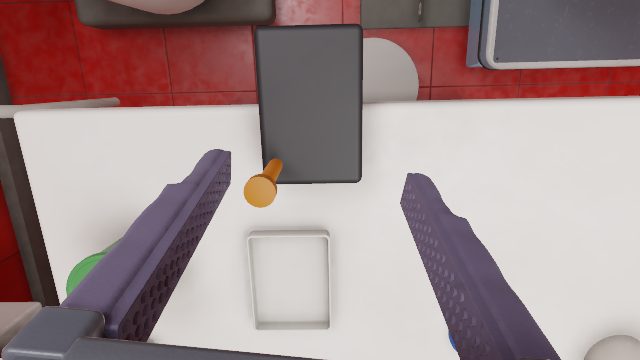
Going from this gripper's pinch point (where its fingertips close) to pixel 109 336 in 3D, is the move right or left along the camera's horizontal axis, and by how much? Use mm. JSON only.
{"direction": "left", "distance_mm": 43}

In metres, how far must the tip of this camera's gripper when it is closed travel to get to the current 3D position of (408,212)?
0.044

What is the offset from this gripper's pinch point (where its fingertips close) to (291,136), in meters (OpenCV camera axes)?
(-0.032, -0.049, 0.246)

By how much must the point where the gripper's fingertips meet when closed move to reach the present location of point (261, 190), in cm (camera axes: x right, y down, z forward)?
(-4.9, 1.0, 13.5)

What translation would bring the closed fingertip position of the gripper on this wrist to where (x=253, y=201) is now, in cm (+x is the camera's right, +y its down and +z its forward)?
(-5.6, 2.0, 14.0)

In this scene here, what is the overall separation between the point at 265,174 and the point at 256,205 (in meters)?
0.028

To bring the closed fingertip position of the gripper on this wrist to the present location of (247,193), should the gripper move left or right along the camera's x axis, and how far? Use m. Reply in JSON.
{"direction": "left", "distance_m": 0.061}

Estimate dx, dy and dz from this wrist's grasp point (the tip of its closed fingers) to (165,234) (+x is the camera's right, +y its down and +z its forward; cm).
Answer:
(-4.3, 1.7, -6.6)

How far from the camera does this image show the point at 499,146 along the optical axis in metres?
0.493

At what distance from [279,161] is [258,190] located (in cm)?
9.9

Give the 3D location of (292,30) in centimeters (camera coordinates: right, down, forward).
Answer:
(-3.0, -16.0, 38.4)

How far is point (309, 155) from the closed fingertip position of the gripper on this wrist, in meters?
0.253

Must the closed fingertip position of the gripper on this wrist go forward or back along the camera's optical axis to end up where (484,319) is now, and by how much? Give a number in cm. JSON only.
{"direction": "back", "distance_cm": 8.1}

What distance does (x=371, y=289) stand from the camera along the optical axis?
557mm

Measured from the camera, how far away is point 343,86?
398 mm

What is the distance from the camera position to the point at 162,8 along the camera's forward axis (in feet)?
3.320

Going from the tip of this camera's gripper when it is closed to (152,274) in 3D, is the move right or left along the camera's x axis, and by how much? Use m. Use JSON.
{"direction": "left", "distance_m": 0.040}

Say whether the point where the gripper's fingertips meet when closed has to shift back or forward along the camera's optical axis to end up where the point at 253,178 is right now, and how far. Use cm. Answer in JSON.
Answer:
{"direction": "forward", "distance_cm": 13.5}

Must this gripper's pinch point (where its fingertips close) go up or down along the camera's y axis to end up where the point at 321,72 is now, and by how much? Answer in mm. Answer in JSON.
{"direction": "up", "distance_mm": 117}

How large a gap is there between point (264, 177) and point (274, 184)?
0.011m
